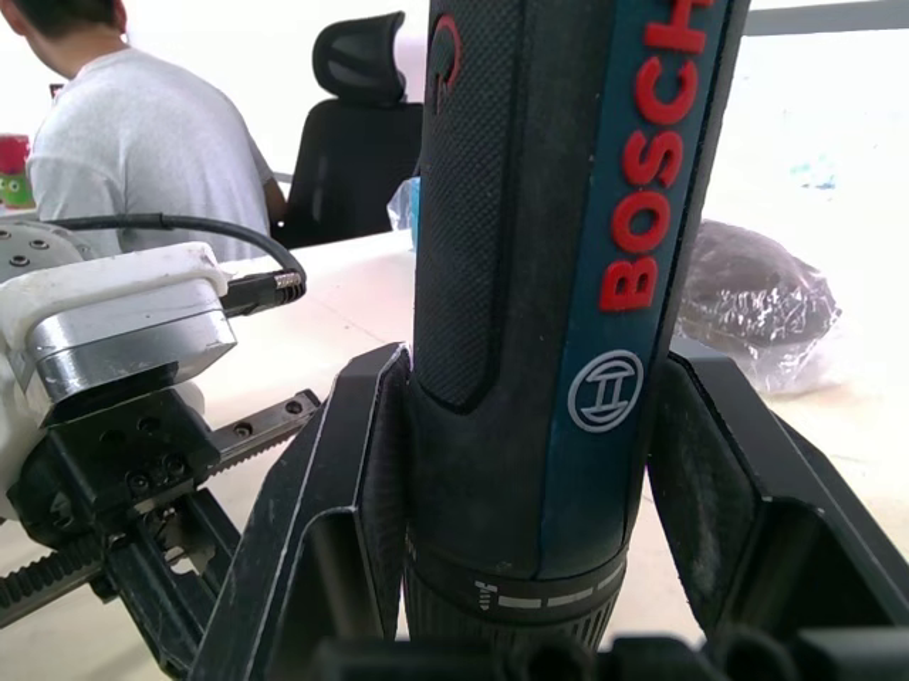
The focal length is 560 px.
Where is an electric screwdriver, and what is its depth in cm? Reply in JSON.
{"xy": [573, 117], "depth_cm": 5.6}
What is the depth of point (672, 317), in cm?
6.9
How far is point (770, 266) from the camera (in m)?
0.37
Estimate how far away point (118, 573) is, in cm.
13.6
